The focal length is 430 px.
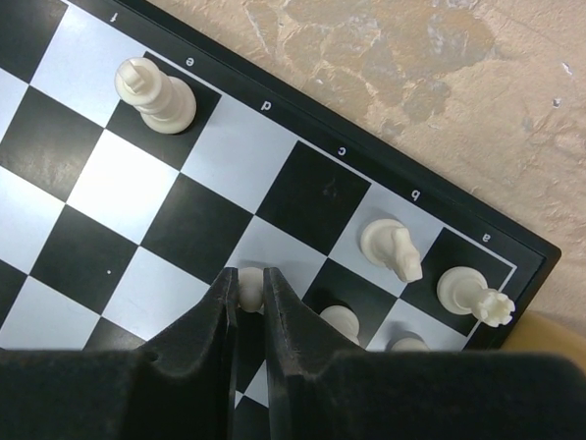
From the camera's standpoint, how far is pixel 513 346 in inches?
6.59

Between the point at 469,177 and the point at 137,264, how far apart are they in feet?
0.45

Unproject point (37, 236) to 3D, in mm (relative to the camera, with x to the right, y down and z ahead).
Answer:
(-96, 6, 152)

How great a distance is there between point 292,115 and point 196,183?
42mm

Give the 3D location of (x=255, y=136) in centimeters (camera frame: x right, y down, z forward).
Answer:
(-1.4, -3.0, 15.5)

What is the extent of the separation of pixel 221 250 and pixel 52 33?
99 mm

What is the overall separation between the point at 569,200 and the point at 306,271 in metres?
0.11

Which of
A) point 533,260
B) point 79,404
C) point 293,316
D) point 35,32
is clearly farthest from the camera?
point 533,260

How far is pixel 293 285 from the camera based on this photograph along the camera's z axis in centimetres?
16.1

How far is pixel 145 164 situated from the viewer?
0.15m

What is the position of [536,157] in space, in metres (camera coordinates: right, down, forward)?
(0.098, -0.025, 0.181)

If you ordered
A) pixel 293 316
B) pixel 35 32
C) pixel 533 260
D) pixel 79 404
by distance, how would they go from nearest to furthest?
1. pixel 79 404
2. pixel 293 316
3. pixel 35 32
4. pixel 533 260

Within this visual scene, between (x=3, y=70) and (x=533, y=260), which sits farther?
(x=533, y=260)

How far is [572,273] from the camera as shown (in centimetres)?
18.7

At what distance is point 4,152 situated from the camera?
0.15m

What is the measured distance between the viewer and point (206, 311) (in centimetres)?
9.8

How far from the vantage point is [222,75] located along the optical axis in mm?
152

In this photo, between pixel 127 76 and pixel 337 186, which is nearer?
pixel 127 76

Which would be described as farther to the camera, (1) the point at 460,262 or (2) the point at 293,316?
(1) the point at 460,262

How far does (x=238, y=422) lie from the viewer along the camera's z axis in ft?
0.54

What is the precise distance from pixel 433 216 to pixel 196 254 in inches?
3.50

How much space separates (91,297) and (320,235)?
9.0 centimetres

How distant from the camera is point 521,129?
0.18 meters
